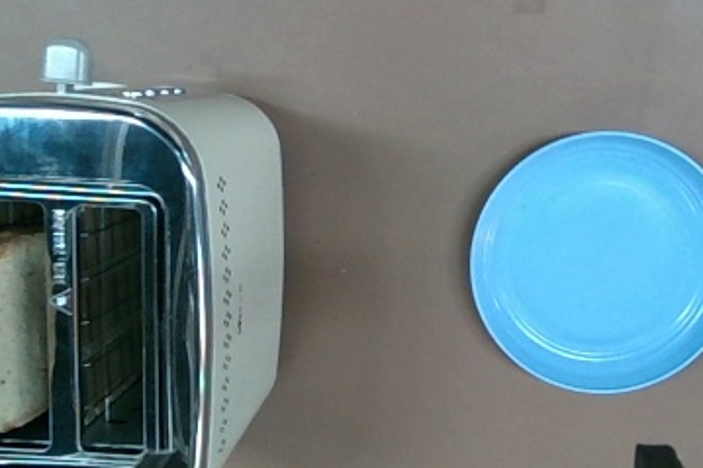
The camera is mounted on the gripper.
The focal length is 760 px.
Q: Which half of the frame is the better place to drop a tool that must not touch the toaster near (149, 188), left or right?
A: right
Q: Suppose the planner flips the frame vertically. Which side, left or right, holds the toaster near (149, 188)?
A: left
